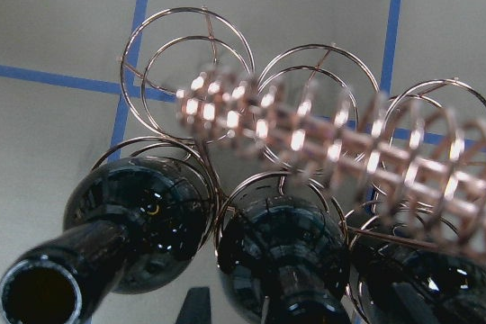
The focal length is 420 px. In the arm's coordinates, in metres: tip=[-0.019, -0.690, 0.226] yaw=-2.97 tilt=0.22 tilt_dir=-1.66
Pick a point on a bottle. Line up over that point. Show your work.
Bottle: at (136, 214)
Spot straight below the gripper: (298, 304)
Error right in the image ≈ -0.070 m
Error up in the image ≈ 0.034 m
Image right, in the arm's axes = (cos(yaw), sin(yaw)) = (cos(-2.97), sin(-2.97)) = (-0.985, -0.171)
Image up, in the arm's axes = (-sin(yaw), cos(yaw)) = (0.171, -0.985)
Move = error right × image right + error up × image up = -0.070 × (-0.985, -0.171) + 0.034 × (0.171, -0.985) = (0.075, -0.022) m
Goal = tip + move = (-0.019, -0.690) + (0.075, -0.022) = (0.056, -0.712) m
Distance to move = √(0.075² + (-0.022)²) = 0.078 m
Lined up to begin with (within 0.02 m)? 0.078 ≥ 0.02, so no
